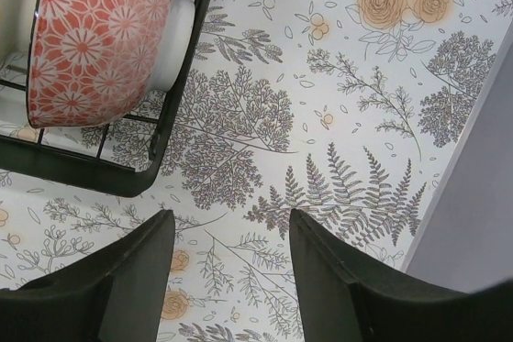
Sideways move to line up with the red flowered bowl at <96, 29>, please. In cm, please. A rough figure will do. left 5 centimetres
Camera-to-red flowered bowl at <96, 29> range, in cm? A rough figure will do. 13 centimetres
